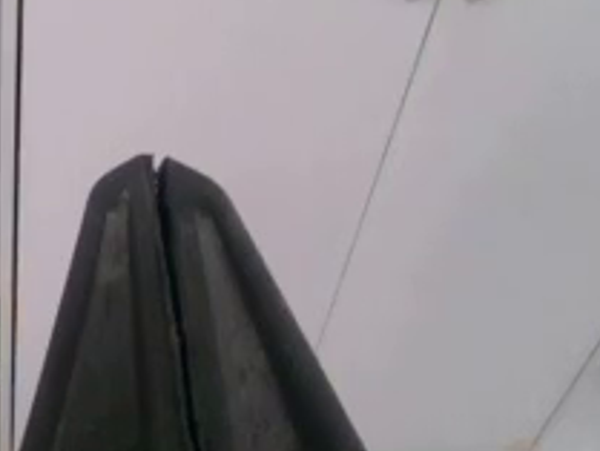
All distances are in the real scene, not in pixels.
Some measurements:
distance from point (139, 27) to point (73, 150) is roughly 9cm
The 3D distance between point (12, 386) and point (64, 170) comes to 21cm.
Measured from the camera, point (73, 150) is 57cm away.
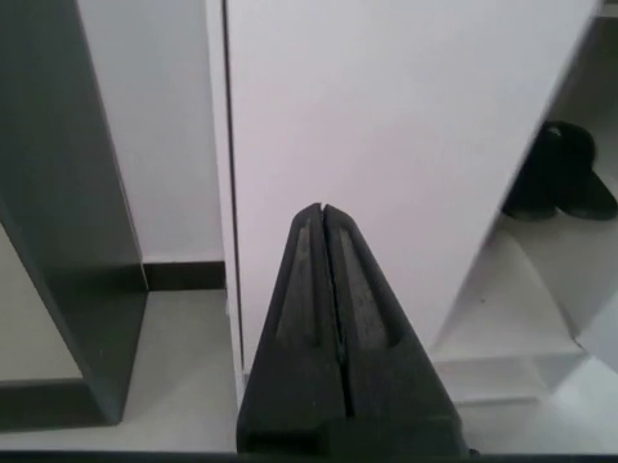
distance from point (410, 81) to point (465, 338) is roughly 40cm
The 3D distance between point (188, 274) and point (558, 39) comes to 62cm.
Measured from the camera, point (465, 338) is 58cm away.
